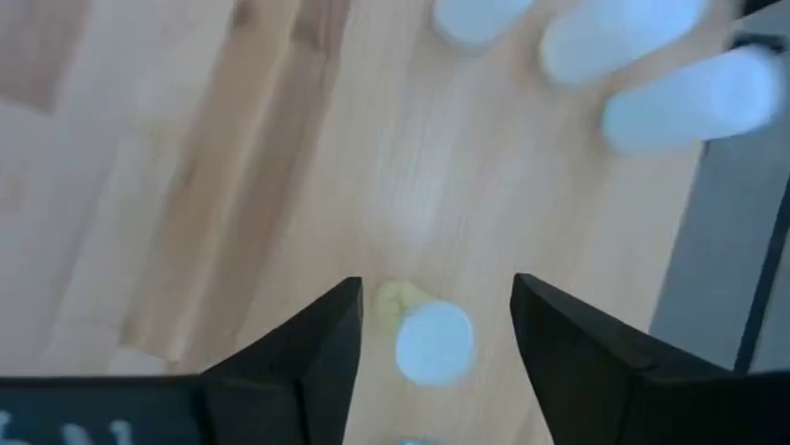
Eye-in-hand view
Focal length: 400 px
Q: Would a rightward swipe starting at the small bottle seen at (610, 31), as seen by the camera, head toward the white bottle cap seen at (435, 344)?
A. no B. yes
A: A
Q: When swapping the small bottle seen at (610, 31) and the white bottle cap seen at (435, 344), which object travels toward the left of the frame: the small bottle seen at (610, 31) or the white bottle cap seen at (435, 344)?
A. the white bottle cap B. the small bottle
A: B
Q: In top-left-origin pixel coordinates, would checking whether the y of the white bottle cap seen at (435, 344) is below the y of the small bottle seen at (610, 31) numerically return true?
A. no B. yes
A: A
